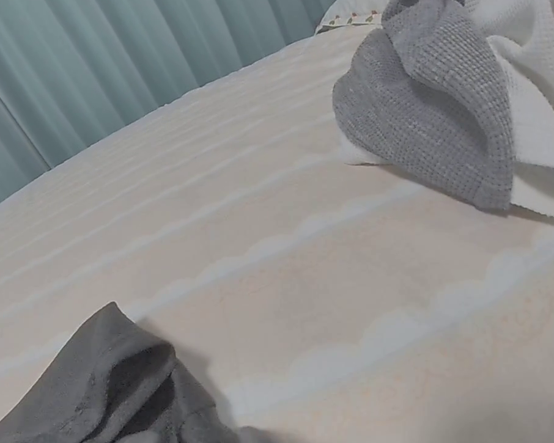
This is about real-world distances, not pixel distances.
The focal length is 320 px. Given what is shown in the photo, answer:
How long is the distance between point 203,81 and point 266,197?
1271 millimetres

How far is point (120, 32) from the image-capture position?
3.658 ft

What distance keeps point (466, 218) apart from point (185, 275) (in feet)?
0.488

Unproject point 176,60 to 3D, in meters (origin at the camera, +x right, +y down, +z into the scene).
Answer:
(-0.387, -0.690, 1.237)

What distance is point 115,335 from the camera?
134mm

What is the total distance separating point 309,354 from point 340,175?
13.2 cm

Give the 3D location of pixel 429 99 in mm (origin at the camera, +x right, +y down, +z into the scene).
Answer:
(78, -61, 156)

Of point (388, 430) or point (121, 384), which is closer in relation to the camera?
point (388, 430)

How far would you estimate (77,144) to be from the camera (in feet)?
4.135

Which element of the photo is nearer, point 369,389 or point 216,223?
point 369,389

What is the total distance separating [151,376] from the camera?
4.87 inches

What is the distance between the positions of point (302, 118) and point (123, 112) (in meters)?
1.218

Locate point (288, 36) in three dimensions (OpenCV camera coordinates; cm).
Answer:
(8.4, -80.0, 132.5)

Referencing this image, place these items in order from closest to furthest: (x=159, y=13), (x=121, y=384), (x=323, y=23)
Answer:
(x=121, y=384) < (x=323, y=23) < (x=159, y=13)

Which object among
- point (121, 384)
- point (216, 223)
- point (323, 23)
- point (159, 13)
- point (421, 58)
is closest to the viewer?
point (121, 384)

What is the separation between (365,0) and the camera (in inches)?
31.82

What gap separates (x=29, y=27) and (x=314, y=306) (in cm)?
158.4

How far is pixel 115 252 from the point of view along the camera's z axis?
22.6cm

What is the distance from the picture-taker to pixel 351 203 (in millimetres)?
185

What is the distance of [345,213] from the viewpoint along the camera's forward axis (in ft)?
0.585

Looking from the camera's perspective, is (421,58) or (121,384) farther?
(421,58)

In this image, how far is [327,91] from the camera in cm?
37.6

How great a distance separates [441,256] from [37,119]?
5.243 feet
